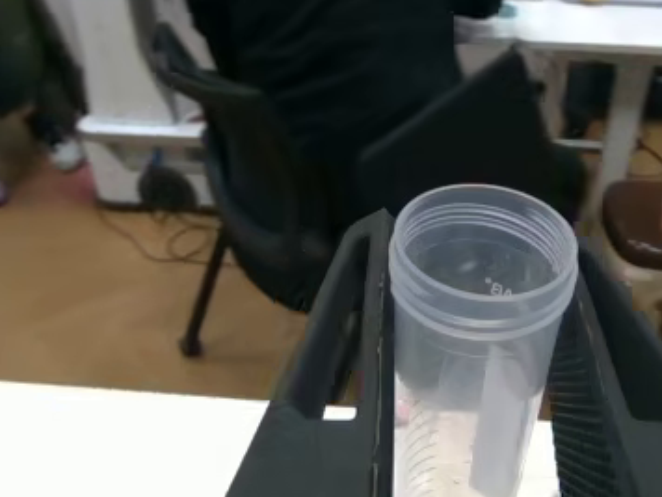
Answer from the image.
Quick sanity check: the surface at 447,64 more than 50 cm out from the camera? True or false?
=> true
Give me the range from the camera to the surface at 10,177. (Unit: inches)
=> Looks like 94.7 in.
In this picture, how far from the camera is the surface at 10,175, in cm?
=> Its depth is about 241.9 cm.
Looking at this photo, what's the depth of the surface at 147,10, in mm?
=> 1857 mm from the camera.
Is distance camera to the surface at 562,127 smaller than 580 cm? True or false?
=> true
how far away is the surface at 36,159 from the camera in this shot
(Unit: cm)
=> 253.4 cm.
